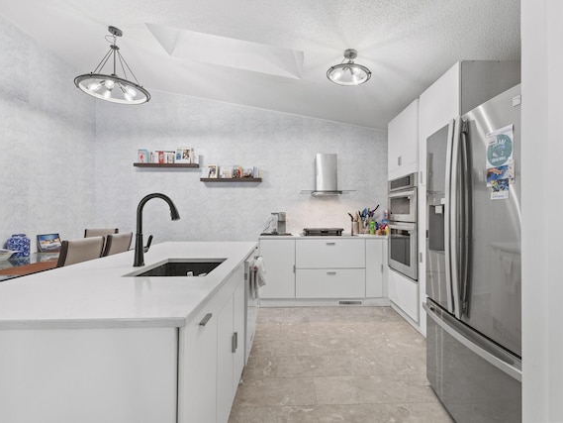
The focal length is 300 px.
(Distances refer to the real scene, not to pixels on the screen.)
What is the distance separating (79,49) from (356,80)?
10.6 ft

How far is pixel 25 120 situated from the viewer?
3317 millimetres

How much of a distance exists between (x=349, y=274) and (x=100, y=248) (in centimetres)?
267

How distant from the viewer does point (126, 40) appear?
10.5 feet

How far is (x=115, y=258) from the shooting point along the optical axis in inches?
73.2

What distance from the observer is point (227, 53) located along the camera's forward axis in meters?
3.18

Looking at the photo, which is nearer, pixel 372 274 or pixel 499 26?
pixel 499 26

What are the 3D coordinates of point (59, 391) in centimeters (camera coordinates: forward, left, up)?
(82, 59, -48)

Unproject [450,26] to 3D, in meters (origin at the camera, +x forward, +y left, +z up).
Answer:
(1.90, -1.11, 1.22)

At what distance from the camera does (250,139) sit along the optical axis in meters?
4.39

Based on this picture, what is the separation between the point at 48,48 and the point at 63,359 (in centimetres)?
422

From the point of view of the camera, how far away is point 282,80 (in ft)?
10.8

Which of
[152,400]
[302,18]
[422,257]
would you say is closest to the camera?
[152,400]

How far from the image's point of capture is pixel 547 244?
88 cm

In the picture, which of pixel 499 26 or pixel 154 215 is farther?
pixel 154 215

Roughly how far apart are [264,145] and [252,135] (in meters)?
0.23

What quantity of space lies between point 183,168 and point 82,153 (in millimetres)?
1318

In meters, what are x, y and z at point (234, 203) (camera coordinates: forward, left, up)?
(4.40, 0.67, 0.12)

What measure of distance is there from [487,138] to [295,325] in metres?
2.50

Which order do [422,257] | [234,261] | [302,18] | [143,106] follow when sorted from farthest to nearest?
1. [143,106]
2. [422,257]
3. [302,18]
4. [234,261]

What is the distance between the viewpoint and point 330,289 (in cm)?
370

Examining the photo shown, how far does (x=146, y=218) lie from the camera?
4428 millimetres

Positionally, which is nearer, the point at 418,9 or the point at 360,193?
the point at 418,9
